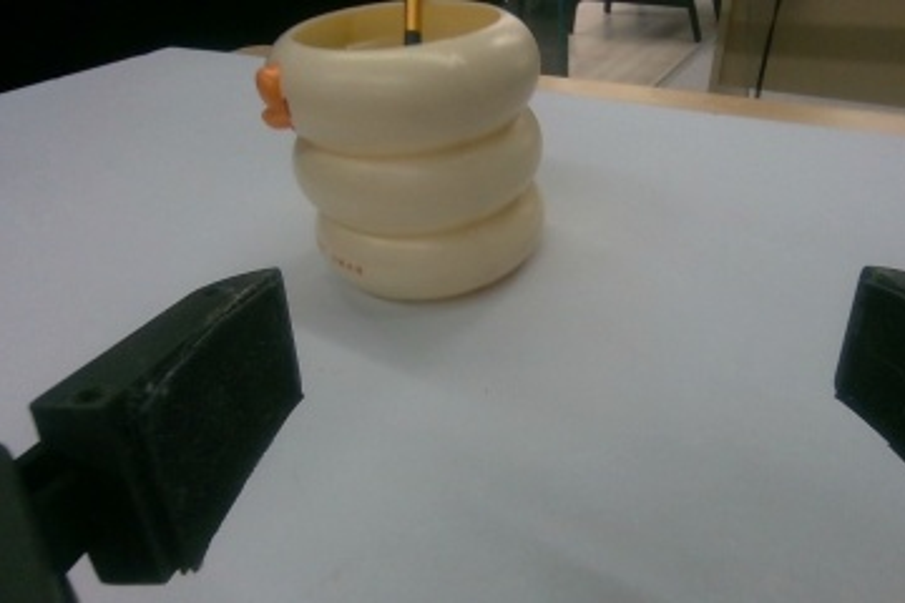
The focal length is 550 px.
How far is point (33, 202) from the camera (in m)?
0.324
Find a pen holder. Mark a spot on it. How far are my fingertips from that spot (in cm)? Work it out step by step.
Where the fingertips would meet: at (570, 333), depth ≈ 11.2 cm
Pen holder: at (418, 144), depth ≈ 18.5 cm
Ahead = object depth - fingertip depth = 18.5 - 11.2 = 7.3 cm
Right of the fingertips ≈ -4.6 cm
Down from the fingertips ≈ -6.0 cm
Straight-line distance = √(ahead² + right² + down²) = √(7.3² + (-4.6)² + (-6.0)²) = 10.5 cm
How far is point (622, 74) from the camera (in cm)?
273.0
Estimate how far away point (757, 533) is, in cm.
14.5
